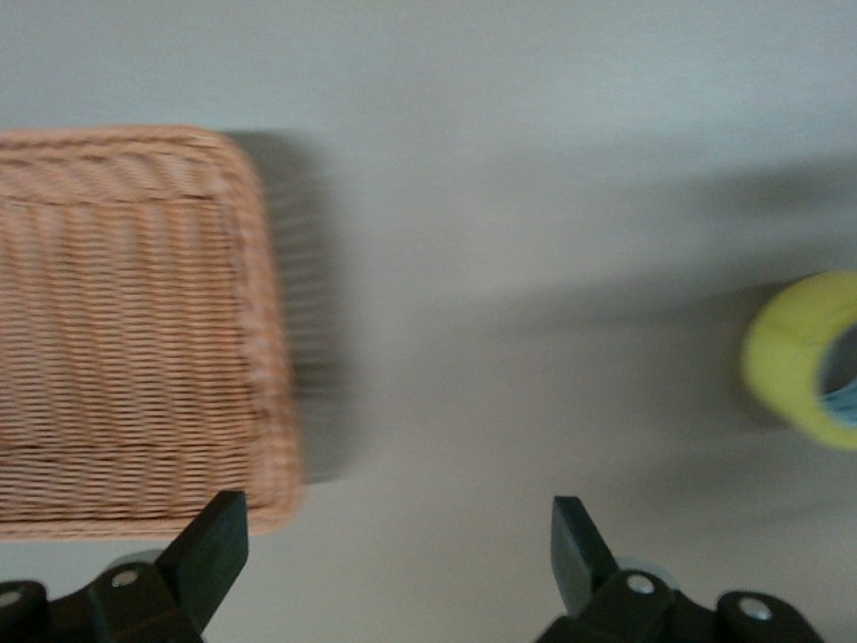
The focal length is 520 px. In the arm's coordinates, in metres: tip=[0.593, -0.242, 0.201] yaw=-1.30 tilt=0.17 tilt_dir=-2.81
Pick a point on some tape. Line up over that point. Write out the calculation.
Tape: at (796, 354)
Where the gripper would land: (414, 343)
Gap right in the picture ~ 0.239 m
Gap up in the picture ~ -0.001 m
Picture right, in the arm's axes = (cos(yaw), sin(yaw)) = (cos(-1.30), sin(-1.30)) = (0.267, -0.964)
Picture up, in the arm's axes = (-sin(yaw), cos(yaw)) = (0.964, 0.267)
Move = gap right * picture right + gap up * picture up = 0.239 * (0.267, -0.964) + (-0.001) * (0.964, 0.267) = (0.063, -0.231) m
Goal = tip + move = (0.593, -0.242) + (0.063, -0.231) = (0.656, -0.473) m
Length of the move = sqrt(0.063**2 + (-0.231)**2) = 0.239 m
Lined up before the move (within 0.02 m)? 0.239 >= 0.02, so no
